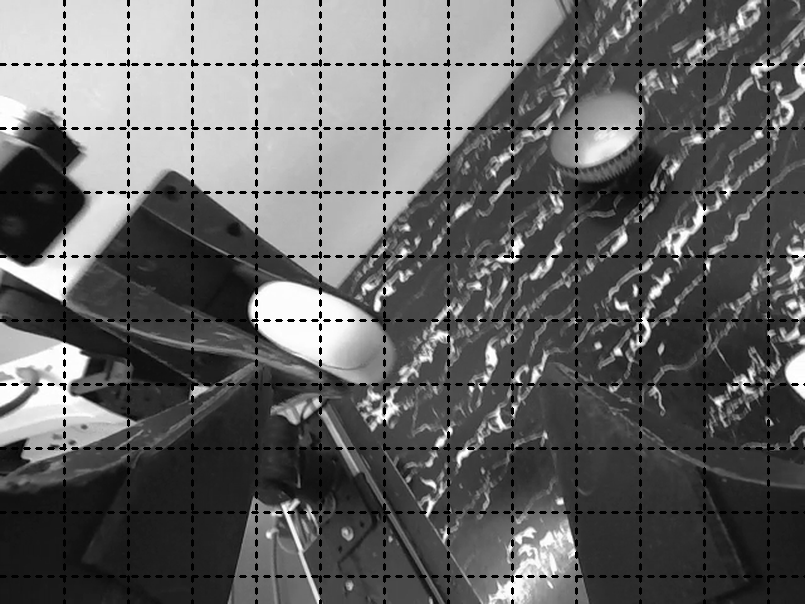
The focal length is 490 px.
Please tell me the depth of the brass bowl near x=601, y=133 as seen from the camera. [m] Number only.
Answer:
0.577
